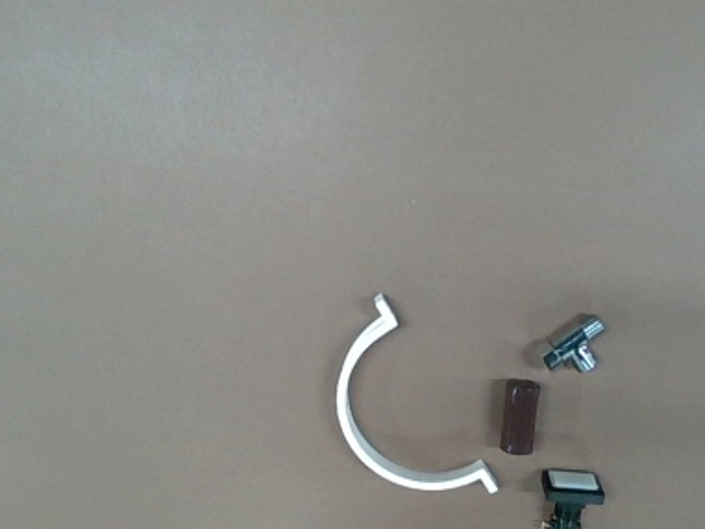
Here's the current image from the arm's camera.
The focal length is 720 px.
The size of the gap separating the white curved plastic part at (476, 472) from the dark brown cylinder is 2.1 cm.
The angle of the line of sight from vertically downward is 8 degrees.
